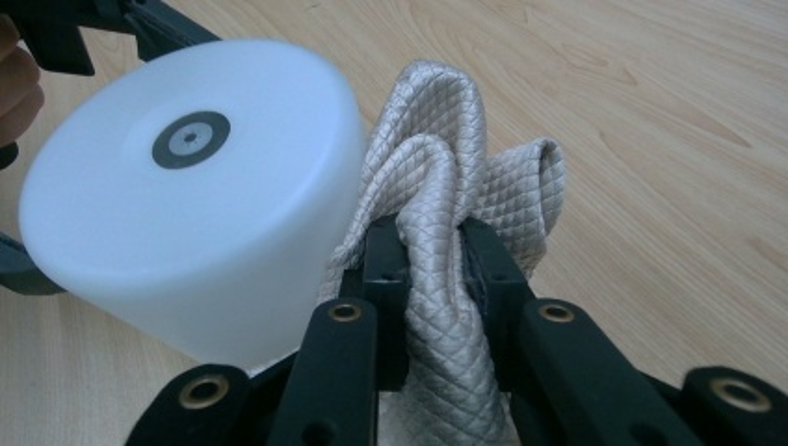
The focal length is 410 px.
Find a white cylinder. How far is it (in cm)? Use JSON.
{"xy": [190, 192], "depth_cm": 9.0}
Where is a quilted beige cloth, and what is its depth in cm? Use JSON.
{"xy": [433, 181], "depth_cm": 9.4}
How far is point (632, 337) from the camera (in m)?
0.172
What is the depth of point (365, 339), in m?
0.063
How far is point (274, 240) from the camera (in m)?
0.086
